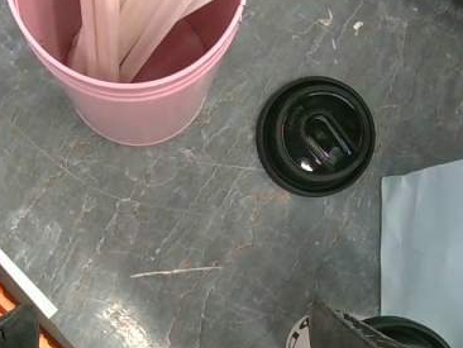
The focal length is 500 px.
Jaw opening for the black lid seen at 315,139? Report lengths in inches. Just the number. 3.4
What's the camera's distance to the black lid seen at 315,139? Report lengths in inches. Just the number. 14.1
